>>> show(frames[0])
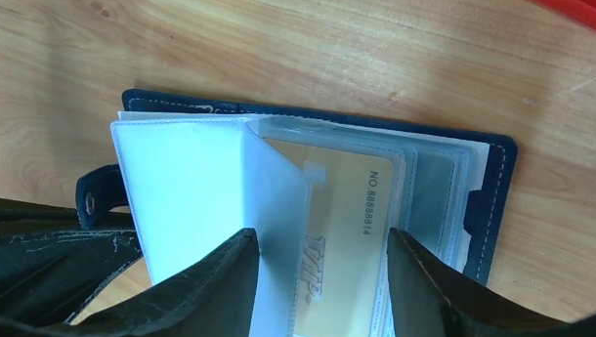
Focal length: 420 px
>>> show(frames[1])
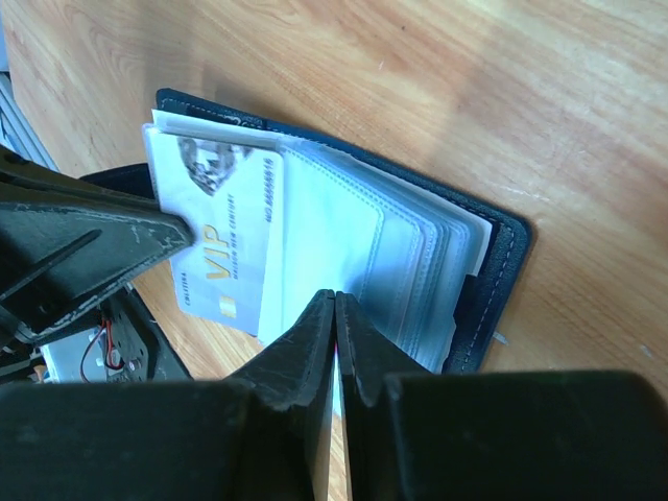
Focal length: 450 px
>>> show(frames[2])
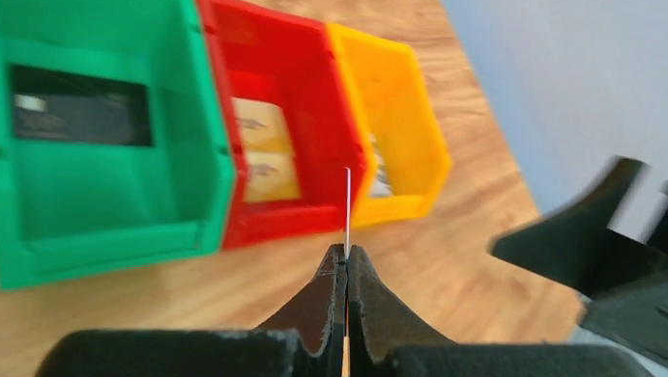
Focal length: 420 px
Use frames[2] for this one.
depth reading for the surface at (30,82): 11.1 in
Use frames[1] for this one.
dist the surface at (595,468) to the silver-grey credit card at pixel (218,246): 6.6 in
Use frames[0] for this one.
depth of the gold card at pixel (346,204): 5.7 in
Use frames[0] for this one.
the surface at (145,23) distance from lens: 7.1 in
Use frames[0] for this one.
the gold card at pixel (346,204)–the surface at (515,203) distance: 2.2 in
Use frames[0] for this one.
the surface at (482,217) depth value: 5.5 in
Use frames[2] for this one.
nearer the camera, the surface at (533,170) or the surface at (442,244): the surface at (442,244)
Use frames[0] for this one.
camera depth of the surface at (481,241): 5.6 in
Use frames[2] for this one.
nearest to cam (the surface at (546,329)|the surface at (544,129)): the surface at (546,329)
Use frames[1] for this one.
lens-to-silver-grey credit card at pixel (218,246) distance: 7.2 in
